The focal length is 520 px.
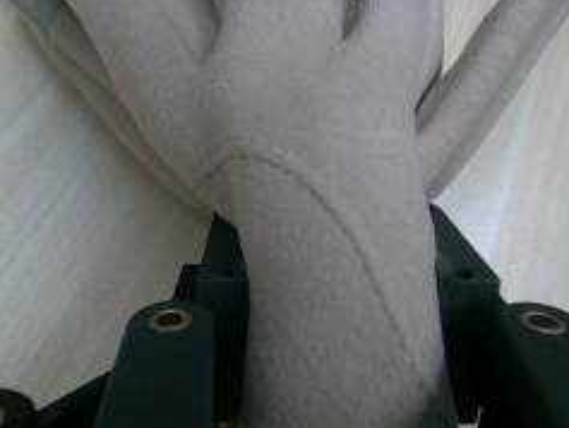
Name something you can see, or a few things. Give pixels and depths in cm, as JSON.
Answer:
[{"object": "beige glove", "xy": [298, 119], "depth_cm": 8.7}]

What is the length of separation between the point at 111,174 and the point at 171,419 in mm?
84

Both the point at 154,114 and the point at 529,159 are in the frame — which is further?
the point at 529,159

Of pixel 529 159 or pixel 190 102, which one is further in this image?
pixel 529 159

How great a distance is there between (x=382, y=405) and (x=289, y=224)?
0.029 meters

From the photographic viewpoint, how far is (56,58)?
115 millimetres

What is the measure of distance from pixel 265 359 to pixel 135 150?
6.8 cm

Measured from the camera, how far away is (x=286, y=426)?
0.072m

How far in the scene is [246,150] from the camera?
86 mm

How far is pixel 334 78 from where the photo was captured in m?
0.090

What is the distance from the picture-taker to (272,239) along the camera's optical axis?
8.1 cm

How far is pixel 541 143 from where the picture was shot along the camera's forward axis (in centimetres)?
16.4

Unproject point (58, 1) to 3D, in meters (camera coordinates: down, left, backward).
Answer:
(-0.045, 0.047, -0.108)

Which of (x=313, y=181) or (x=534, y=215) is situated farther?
(x=534, y=215)

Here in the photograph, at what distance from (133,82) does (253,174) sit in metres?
0.030

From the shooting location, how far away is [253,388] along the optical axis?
2.97 inches

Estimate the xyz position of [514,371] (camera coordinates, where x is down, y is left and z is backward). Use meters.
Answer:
(0.020, -0.029, -0.066)

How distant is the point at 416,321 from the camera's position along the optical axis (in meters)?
0.076
